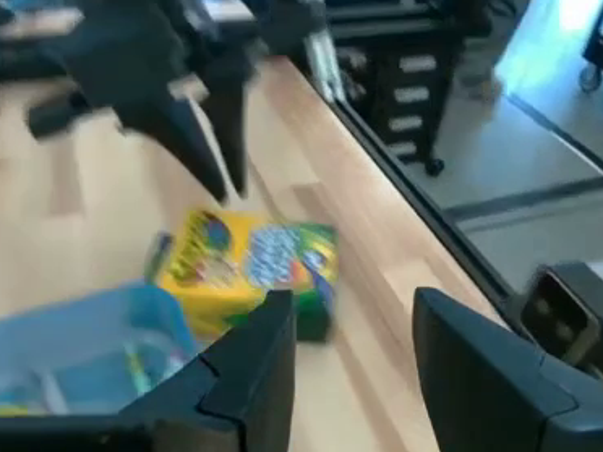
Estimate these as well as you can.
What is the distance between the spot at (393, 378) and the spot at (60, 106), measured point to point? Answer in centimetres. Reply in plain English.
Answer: Straight-line distance, the spot at (393, 378) to the spot at (60, 106): 24.3 centimetres.
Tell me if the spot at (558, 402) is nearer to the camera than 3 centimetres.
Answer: Nope.
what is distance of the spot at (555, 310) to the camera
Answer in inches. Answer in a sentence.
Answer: Along the camera's viewing axis, the spot at (555, 310) is 10.9 inches out.
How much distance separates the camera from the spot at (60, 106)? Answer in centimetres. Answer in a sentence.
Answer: Measured from the camera, the spot at (60, 106) is 30.1 centimetres away.
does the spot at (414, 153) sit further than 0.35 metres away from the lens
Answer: Yep.
